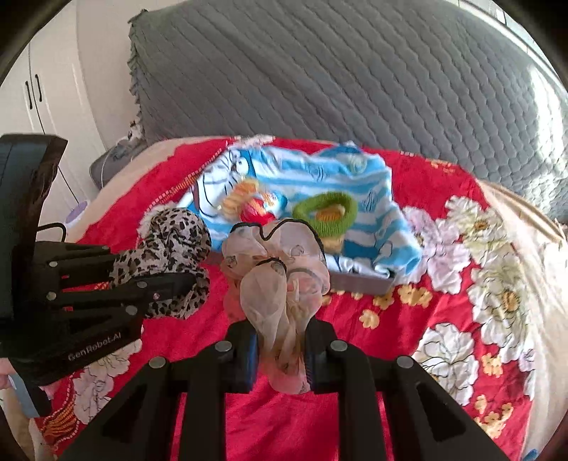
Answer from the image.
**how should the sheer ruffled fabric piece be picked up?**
pinch a fold of it gently so the thin fabric doesn't snag or tear.

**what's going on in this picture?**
a black gripper is reaching over a bed with a red floral cover, where a box lined with striped cloth holds some soft rings, and sheer and patterned fabric pieces are up close to the gripper.

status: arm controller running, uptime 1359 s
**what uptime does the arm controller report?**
1359 s

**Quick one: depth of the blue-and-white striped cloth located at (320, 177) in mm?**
372 mm

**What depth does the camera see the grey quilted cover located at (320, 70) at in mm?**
420 mm

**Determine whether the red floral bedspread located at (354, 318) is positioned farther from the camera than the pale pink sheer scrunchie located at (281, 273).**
Yep

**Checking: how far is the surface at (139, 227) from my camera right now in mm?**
341 mm

